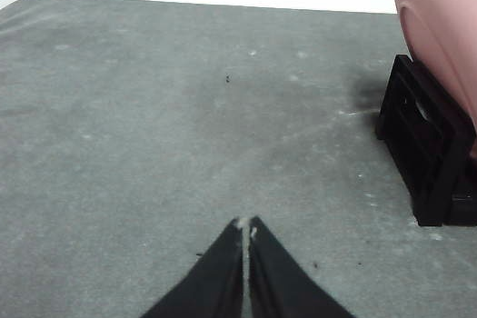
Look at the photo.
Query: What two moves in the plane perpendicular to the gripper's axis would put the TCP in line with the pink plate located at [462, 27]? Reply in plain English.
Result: Move 11.5 cm to the right and 4.6 cm up.
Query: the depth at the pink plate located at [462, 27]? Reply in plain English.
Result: Roughly 22.2 cm from the viewpoint.
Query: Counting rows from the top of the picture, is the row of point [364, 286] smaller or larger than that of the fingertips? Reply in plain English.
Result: The row number is larger for point [364, 286].
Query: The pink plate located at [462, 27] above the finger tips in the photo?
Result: Yes.
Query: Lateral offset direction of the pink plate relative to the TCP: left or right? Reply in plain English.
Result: I'd say right.
